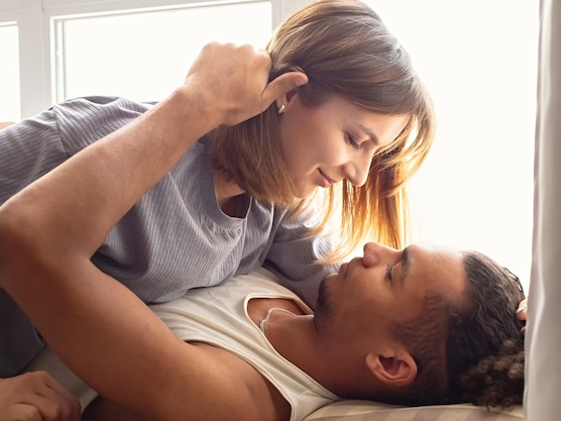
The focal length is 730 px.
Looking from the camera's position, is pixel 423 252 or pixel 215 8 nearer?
pixel 423 252

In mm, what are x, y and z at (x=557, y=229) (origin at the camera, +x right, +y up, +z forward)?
(203, -14, 535)

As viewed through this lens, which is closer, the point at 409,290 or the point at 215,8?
the point at 409,290

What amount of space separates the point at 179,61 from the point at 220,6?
195 mm

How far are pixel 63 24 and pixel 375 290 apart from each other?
1490mm

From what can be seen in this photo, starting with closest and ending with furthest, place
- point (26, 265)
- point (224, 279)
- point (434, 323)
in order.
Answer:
point (26, 265)
point (434, 323)
point (224, 279)

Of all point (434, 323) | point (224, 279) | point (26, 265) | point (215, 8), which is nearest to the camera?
point (26, 265)

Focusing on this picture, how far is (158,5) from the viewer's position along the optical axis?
2079 mm

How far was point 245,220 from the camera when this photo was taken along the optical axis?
139 cm

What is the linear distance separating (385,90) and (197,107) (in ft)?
1.16

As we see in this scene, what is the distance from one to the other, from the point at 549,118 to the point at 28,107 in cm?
196

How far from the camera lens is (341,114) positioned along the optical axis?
128 centimetres

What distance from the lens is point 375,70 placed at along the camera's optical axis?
1.28 metres

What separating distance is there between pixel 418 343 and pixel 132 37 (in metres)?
1.40

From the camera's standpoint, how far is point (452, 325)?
45.1 inches

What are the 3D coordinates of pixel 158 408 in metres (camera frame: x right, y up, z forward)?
(-0.17, -0.27, 1.02)

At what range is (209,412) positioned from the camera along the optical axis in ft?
3.40

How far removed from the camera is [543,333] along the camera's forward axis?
0.54 meters

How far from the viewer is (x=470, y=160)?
5.74 ft

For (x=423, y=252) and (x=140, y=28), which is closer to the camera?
(x=423, y=252)

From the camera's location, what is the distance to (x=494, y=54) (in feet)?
5.67

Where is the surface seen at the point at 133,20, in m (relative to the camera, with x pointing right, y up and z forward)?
(-0.43, 0.56, 2.16)

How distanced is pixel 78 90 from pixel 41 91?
0.11 m
